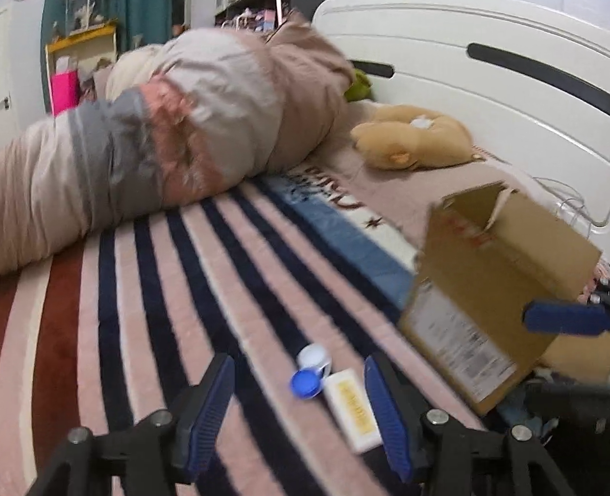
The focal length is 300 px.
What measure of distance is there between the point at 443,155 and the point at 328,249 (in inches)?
12.83

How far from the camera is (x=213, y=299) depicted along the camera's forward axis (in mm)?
367

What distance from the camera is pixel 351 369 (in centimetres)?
27.9

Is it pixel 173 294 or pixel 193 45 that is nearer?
pixel 173 294

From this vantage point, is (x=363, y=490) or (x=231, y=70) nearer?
(x=363, y=490)

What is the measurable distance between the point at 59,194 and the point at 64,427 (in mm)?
362

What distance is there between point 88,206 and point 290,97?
42.8 centimetres

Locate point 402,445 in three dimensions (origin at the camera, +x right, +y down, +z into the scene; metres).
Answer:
(0.027, 0.052, 0.065)

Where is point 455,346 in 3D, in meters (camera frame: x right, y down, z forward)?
(0.151, 0.095, 0.260)

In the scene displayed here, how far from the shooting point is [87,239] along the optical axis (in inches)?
18.33

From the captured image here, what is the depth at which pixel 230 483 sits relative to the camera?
18.6 centimetres

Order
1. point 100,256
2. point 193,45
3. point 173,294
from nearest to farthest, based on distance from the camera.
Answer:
1. point 173,294
2. point 100,256
3. point 193,45

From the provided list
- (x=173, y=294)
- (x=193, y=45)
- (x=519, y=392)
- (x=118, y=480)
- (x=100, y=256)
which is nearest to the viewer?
(x=118, y=480)

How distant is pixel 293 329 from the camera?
0.335 metres

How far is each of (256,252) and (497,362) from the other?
0.357m

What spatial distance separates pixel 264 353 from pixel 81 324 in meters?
0.258

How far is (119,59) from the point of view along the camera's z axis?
1.477m

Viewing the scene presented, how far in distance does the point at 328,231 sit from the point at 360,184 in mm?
163

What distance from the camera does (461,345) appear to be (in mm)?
253

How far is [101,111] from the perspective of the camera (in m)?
0.424

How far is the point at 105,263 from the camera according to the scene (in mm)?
417

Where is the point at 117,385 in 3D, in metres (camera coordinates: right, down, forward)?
(-0.200, 0.141, 0.248)
